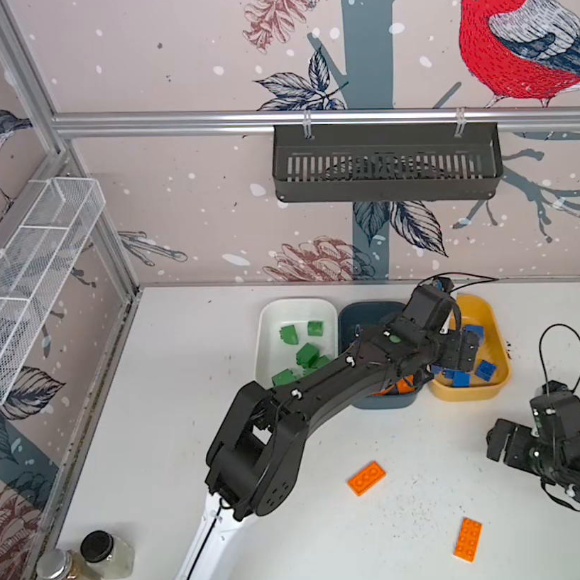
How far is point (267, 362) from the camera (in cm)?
109.6
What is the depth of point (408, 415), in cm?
100.6
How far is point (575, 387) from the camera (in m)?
0.775
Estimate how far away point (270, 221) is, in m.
1.158
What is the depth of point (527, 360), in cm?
108.6
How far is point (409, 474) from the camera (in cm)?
92.8
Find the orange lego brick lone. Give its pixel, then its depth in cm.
(470, 532), 85.6 cm
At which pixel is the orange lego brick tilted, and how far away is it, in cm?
(371, 474), 92.0 cm
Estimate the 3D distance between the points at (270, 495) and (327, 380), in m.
0.147
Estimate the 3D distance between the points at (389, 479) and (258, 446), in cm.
39.8
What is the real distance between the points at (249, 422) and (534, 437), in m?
0.459
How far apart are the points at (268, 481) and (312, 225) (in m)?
0.729
